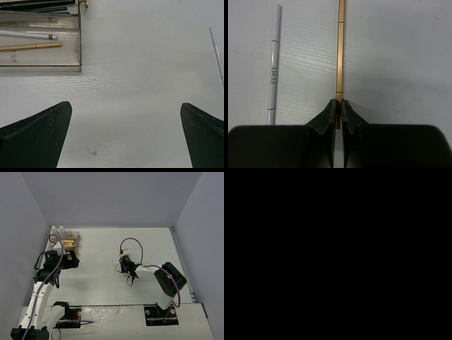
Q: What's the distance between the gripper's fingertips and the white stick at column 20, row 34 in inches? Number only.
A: 10.4
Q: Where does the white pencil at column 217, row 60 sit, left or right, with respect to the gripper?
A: right
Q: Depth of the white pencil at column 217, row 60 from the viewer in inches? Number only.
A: 16.0
